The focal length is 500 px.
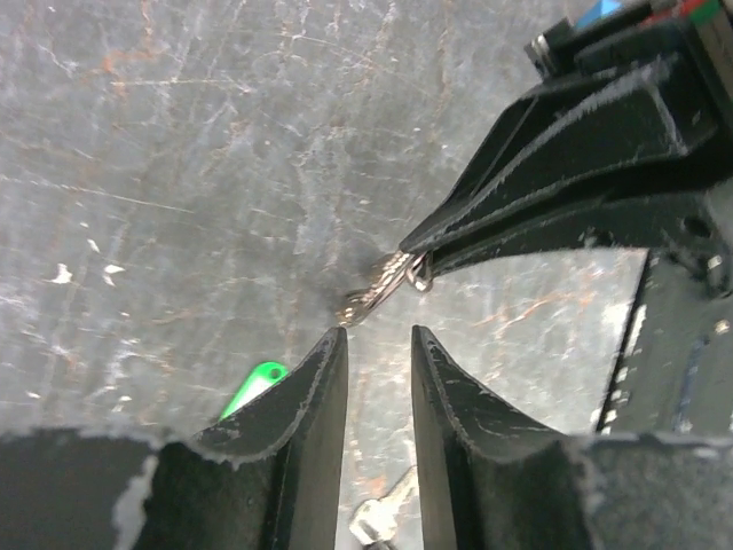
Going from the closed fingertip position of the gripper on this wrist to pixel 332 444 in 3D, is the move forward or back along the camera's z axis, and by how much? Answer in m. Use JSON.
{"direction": "back", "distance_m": 0.041}

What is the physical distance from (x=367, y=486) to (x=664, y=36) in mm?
268

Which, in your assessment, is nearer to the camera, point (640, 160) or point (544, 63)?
point (640, 160)

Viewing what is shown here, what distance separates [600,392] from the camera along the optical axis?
35.8 cm

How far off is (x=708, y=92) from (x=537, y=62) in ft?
0.295

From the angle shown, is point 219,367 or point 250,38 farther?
point 250,38

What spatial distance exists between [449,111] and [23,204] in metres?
0.283

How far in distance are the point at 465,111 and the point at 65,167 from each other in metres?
0.272

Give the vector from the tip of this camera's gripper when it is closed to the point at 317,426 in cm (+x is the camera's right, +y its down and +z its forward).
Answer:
(-1.2, 0.7, -6.3)

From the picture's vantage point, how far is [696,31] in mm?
105

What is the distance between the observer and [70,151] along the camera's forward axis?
29.1cm

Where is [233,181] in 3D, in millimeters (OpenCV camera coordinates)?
(-84, -59, 314)

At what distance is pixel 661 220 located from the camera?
134mm

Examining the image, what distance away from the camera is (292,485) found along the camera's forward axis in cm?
6.5

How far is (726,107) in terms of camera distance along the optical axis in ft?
0.357

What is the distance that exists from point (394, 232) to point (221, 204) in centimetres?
11.4

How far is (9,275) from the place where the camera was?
10.55 inches

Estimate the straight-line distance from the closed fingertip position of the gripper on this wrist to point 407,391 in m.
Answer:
0.178

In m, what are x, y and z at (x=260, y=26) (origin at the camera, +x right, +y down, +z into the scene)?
(-0.073, -0.171, 0.344)

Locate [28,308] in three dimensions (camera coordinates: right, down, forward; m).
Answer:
(-0.179, 0.018, 0.267)

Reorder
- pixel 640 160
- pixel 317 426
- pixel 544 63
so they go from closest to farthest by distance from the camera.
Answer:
pixel 317 426 → pixel 640 160 → pixel 544 63

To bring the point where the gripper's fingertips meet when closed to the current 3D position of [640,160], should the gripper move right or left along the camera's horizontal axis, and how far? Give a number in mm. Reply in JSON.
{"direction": "right", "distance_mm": 68}

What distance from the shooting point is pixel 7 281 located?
0.877 ft

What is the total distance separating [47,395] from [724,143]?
0.306 m

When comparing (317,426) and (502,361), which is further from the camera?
(502,361)

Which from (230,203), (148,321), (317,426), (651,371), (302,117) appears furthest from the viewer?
(651,371)

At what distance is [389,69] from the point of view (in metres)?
0.368
